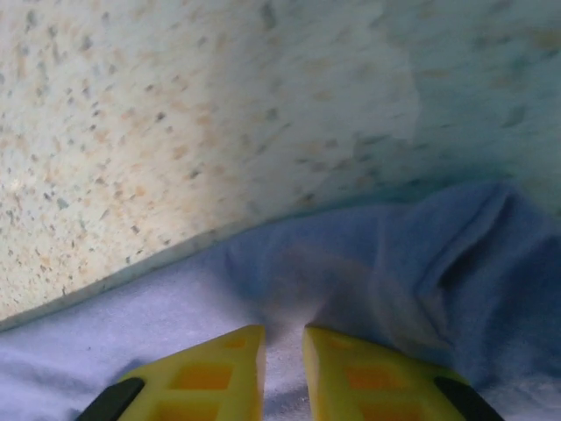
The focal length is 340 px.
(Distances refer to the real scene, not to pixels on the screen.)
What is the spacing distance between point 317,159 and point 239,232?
1.18 inches

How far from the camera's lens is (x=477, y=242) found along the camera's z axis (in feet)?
0.20

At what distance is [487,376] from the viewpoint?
6.9cm

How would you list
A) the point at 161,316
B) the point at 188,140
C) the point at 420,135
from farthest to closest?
the point at 161,316, the point at 188,140, the point at 420,135

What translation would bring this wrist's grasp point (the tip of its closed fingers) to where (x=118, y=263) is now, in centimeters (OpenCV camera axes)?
(-5.6, -1.8, 2.2)

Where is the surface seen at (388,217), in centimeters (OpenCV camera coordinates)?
(2.1, 0.1, 6.6)

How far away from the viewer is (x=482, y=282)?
0.06 m

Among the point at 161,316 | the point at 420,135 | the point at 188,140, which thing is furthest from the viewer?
the point at 161,316

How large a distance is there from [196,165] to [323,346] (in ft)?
0.17

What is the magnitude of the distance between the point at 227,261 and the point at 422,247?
0.05 metres

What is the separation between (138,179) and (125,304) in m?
0.05

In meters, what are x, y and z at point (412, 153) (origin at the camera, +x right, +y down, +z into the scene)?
(0.024, -0.011, 0.062)

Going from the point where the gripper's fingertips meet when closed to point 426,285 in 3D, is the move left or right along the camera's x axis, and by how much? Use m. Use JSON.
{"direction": "right", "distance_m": 0.027}

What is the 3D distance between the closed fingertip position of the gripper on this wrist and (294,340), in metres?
0.003

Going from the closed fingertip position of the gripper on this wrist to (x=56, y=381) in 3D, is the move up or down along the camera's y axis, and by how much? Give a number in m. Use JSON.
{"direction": "down", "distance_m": 0.048}

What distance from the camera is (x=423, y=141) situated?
0.199 ft

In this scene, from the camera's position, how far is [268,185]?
0.08m

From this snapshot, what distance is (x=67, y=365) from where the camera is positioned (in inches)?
6.09

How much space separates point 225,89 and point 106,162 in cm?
4.7

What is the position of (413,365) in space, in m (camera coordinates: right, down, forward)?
(0.026, 0.030, 0.068)

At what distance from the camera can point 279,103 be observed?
2.70 inches

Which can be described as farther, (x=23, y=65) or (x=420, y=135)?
(x=23, y=65)

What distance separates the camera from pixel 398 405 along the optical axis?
58 mm

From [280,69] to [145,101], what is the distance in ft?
0.12

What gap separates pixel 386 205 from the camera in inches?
2.63

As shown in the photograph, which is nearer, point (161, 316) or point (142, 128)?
point (142, 128)
